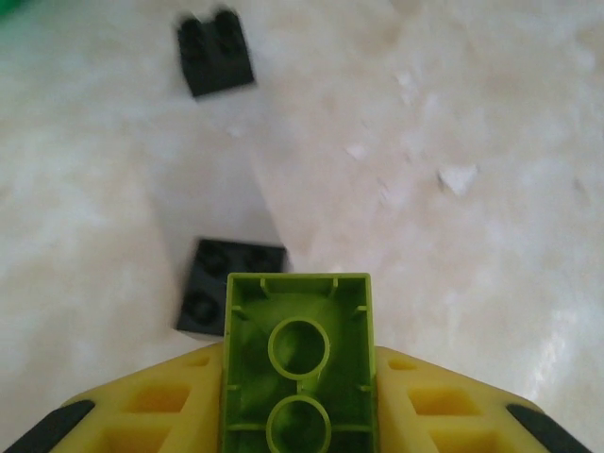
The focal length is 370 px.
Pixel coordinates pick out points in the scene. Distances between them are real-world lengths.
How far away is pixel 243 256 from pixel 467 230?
0.275 ft

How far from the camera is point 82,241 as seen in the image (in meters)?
0.151

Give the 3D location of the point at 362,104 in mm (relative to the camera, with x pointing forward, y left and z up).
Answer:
(169, -31, 57)

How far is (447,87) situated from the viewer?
17.0cm

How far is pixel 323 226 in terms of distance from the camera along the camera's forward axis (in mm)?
145

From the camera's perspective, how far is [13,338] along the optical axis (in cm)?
13.6

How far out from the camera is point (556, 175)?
146 mm

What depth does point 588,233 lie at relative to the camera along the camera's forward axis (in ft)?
0.441

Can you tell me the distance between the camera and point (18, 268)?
0.148 metres

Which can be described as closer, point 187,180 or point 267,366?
point 267,366

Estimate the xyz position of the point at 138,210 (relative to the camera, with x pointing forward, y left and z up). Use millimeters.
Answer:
(155, 66, 8)

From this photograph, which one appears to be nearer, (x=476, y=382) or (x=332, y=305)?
(x=476, y=382)

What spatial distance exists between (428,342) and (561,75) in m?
0.138

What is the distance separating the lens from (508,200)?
0.143 meters

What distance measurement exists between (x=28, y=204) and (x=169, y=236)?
69 mm

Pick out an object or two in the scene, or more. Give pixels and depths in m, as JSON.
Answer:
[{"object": "black brick", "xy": [209, 283], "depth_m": 0.118}, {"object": "lime green brick", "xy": [298, 320], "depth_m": 0.082}]

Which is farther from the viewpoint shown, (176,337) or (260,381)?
(176,337)

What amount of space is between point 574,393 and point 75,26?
0.943 feet
